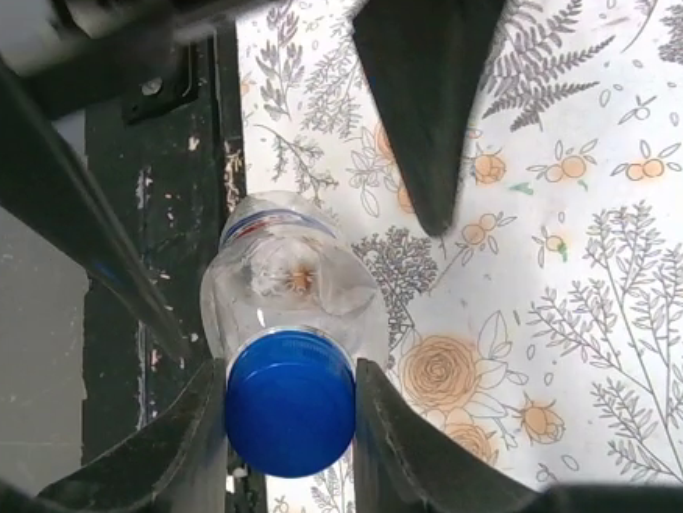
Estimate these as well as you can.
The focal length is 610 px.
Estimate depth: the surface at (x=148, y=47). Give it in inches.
6.1 inches
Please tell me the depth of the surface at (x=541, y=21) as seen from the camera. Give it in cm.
36.7 centimeters
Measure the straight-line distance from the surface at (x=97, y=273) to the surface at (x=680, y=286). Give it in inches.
10.2 inches
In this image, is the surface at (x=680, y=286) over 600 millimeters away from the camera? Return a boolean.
False
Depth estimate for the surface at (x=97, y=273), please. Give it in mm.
146 millimeters
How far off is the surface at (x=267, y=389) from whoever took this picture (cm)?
12.6 centimeters
